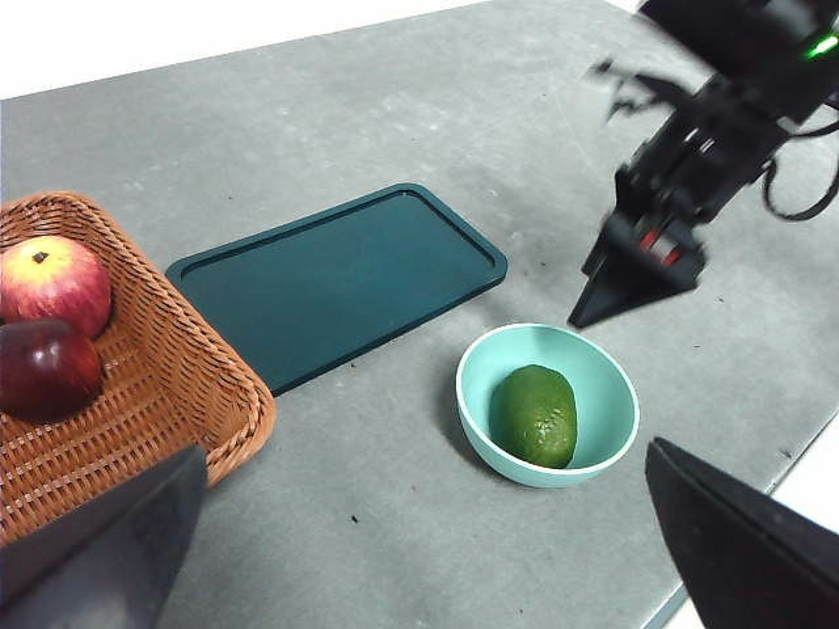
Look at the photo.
If you push the red apple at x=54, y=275 sideways from its left side, as seen from the camera, does it move toward the gripper or away from the gripper?
toward the gripper
Which side edge, left or right, would the red apple leave the frame through if it took the shortest horizontal path out?
left
